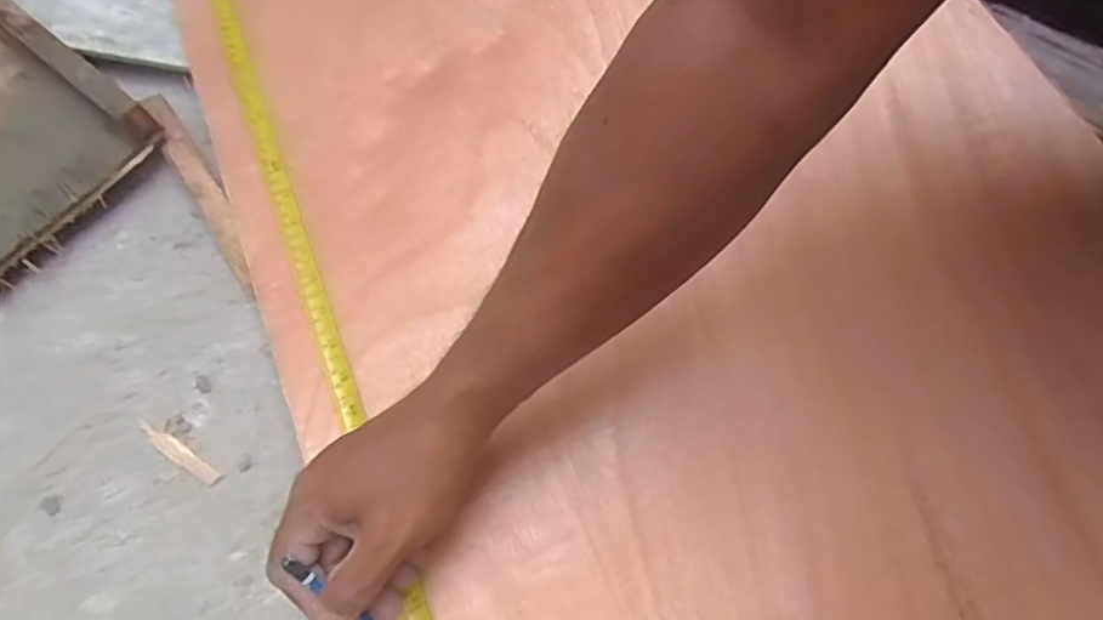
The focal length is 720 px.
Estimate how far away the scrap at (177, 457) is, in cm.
50.3
